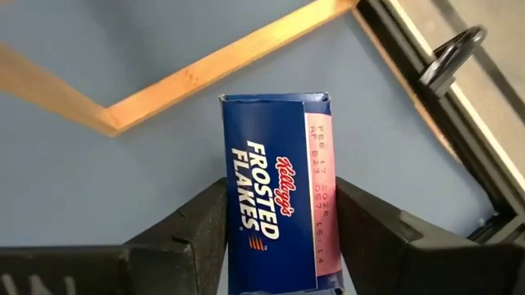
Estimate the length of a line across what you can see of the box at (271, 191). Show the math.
Physical size ≈ 3.7 cm
Edges: (228, 194), (335, 189)
Apparent size = √((335 - 228)² + (194 - 189)²) = 107 px
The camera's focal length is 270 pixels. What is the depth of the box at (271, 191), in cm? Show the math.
Distance from the camera = focal length × physical size / apparent size = 270 × 3.7 / 107 = 9.3 cm
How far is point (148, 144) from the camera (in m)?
0.218
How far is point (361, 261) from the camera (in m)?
0.082
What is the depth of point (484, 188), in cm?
24.3
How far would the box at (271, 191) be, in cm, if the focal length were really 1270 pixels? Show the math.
Distance from the camera = focal length × physical size / apparent size = 1270 × 3.7 / 107 = 43.9 cm
